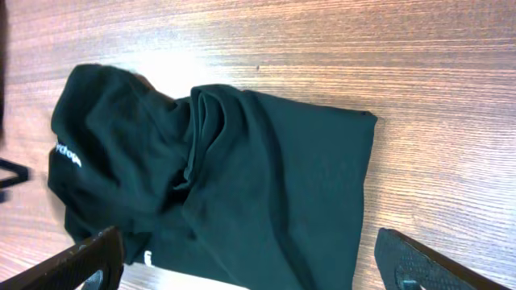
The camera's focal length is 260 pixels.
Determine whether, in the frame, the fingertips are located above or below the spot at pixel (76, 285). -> The fingertips appear above the spot at pixel (76, 285) in the frame.
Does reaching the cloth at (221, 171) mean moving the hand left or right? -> Left!
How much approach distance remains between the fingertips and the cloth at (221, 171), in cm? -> It's 16.5 centimeters.
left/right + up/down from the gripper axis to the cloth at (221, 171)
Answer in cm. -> Shift 3.7 centimeters to the left and 6.9 centimeters down.
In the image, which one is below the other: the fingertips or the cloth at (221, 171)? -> In the image, the fingertips are below the cloth at (221, 171).
